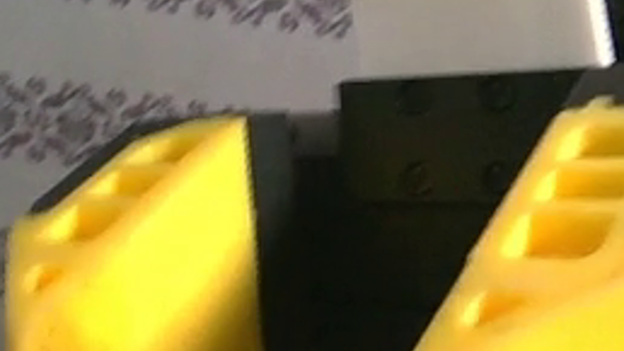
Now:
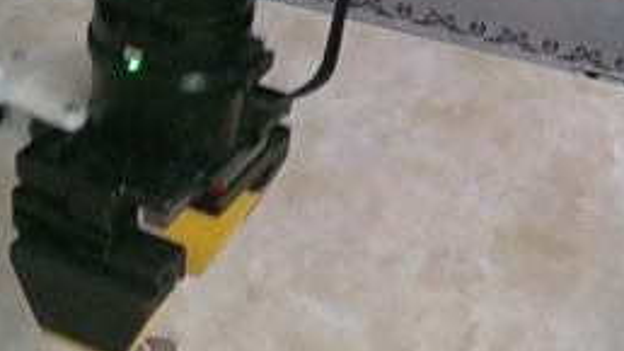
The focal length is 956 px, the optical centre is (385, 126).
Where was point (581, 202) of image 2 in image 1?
out of view
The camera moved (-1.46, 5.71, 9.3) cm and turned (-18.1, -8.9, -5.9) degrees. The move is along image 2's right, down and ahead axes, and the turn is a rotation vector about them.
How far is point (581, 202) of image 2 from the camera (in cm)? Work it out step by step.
Match in image 1: out of view, so can't triangulate
Depth by eye ~ 59.2 cm
